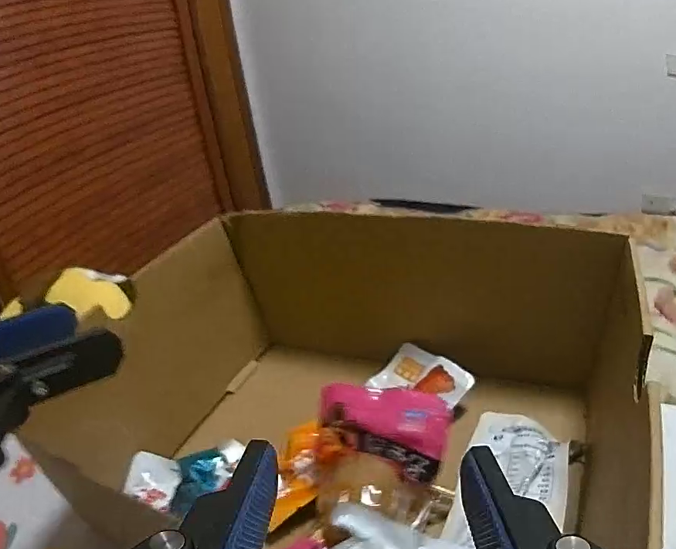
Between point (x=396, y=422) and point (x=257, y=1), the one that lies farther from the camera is point (x=257, y=1).
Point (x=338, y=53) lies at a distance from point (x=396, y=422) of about 80.7 in.
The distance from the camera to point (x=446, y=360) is 12.5 in.
